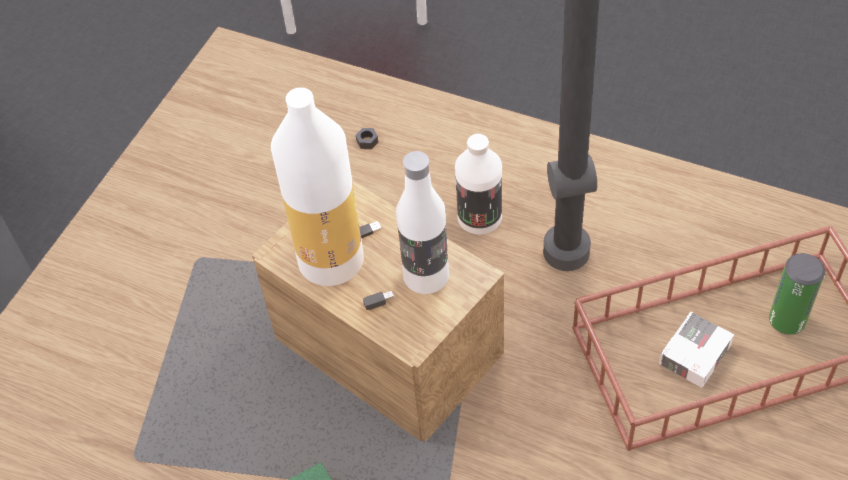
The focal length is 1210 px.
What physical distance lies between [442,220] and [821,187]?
1.87 m

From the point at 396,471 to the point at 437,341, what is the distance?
22.6 cm

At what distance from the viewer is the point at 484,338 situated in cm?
164.3

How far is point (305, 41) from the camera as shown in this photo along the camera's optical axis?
136.50 inches

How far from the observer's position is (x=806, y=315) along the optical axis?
1696 millimetres

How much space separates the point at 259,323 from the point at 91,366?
250 mm

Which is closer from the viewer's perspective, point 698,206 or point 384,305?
point 384,305

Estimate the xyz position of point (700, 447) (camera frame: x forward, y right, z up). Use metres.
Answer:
(1.636, 0.374, -0.281)

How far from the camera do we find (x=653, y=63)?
3344mm

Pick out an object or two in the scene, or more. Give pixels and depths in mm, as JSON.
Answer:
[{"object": "nut", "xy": [366, 134], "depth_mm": 1993}]

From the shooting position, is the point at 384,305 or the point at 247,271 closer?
the point at 384,305

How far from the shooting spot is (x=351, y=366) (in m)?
1.64

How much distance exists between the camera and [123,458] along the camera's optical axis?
5.484ft

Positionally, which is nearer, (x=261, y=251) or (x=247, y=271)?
(x=261, y=251)

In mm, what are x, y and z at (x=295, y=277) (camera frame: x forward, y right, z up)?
(1593, -169, -49)

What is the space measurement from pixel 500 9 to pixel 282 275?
2.08 m

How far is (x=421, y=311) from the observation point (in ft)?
5.09

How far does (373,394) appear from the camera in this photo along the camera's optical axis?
166.0 cm
